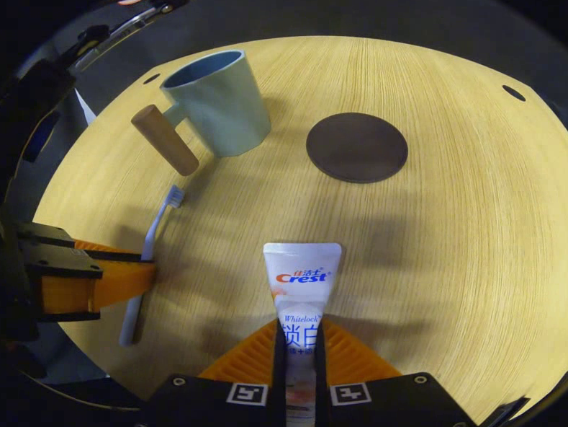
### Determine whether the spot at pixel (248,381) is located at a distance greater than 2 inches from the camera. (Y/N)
Y

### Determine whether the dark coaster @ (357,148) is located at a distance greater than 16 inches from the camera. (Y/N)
N

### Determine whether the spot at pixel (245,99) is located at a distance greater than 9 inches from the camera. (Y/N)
N

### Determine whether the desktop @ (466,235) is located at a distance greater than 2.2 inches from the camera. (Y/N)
Y

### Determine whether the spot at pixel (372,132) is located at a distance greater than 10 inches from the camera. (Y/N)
N

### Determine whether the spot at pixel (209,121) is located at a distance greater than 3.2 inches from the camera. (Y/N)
Y

